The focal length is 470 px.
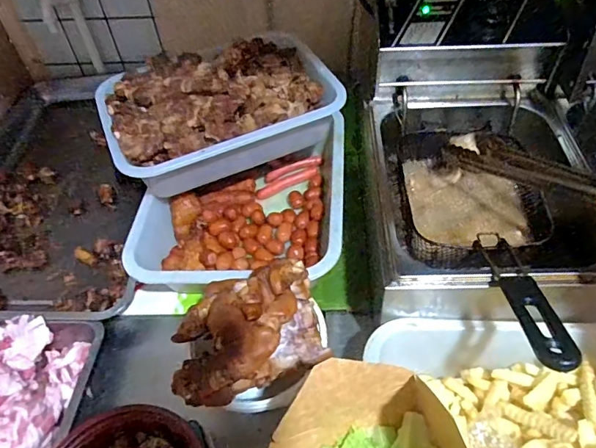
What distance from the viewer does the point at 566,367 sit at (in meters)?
0.38

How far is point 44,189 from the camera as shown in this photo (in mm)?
863

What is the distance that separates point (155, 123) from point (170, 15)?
0.46 m

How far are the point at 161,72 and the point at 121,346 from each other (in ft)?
1.39

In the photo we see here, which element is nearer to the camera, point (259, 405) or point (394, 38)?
point (259, 405)

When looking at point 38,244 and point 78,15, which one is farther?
point 78,15

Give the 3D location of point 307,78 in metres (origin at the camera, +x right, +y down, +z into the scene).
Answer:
(0.016, -0.240, 0.773)

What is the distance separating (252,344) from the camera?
1.618 feet

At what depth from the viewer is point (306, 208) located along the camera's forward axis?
2.527 ft

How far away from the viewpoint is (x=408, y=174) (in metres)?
0.72

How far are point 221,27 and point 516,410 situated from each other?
3.021ft

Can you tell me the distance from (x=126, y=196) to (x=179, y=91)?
0.25 meters

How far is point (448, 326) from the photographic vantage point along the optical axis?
55.4 centimetres

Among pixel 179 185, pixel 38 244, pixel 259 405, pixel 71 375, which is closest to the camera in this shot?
pixel 259 405

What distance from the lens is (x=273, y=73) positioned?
2.530 ft

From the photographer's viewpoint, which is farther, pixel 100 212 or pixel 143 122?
pixel 100 212

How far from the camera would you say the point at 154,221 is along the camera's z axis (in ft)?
2.34

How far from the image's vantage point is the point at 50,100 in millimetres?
1040

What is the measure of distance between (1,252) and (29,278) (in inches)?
2.94

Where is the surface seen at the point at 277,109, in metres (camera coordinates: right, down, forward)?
(-0.032, -0.178, 0.724)

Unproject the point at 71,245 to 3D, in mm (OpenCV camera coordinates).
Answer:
(-378, 36, 784)

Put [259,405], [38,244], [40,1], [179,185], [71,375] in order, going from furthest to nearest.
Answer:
1. [40,1]
2. [38,244]
3. [179,185]
4. [71,375]
5. [259,405]

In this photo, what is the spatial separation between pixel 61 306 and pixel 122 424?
236 millimetres
